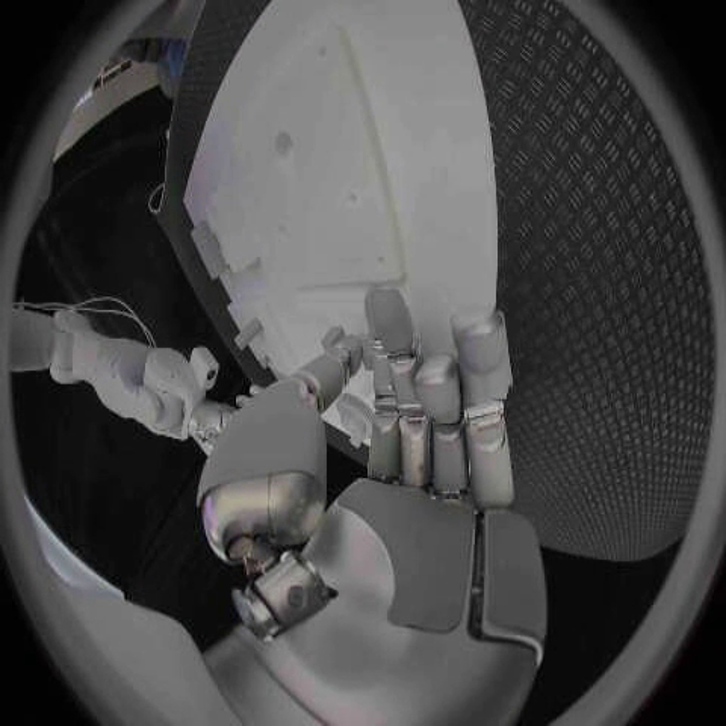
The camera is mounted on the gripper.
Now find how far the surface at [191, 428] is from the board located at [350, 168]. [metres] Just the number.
0.338
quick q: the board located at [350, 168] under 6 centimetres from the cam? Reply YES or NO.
NO.
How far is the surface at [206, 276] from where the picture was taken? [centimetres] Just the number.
32.9
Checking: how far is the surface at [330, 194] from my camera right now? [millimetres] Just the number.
95
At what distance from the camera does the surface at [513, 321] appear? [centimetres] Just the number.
9.2
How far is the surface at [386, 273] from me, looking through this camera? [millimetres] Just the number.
107
